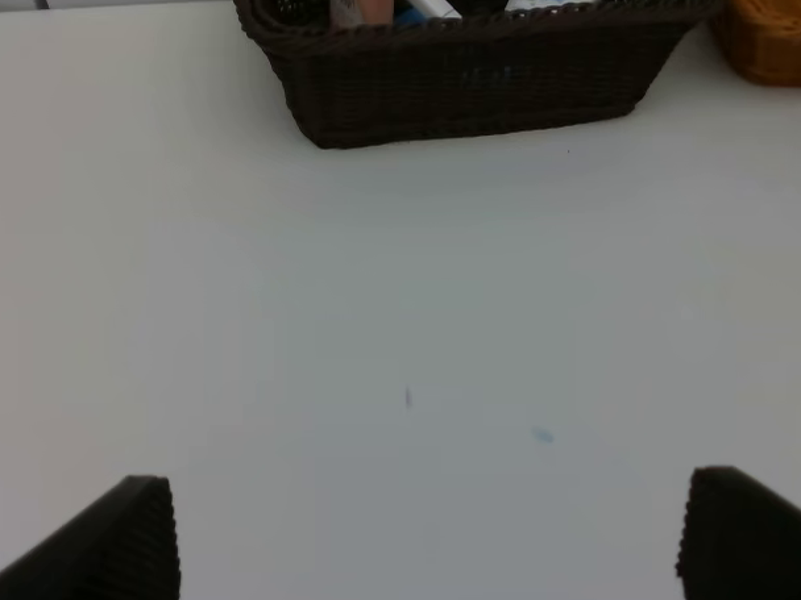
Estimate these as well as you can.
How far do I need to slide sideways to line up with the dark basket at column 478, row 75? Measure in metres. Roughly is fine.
0.04 metres right
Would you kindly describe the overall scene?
The camera looks across a pale, mostly empty surface with a couple of small marks on it. A dark woven container holding a few items sits at the far side, with part of an orange-brown one to its right. Two dark gripper fingers show at the lower corners.
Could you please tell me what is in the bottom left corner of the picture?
A dark gripper finger.
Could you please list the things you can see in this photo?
I can see a dark woven basket with a few items in it, part of an orange-brown container, a pale tabletop with small marks, and two dark gripper fingers.
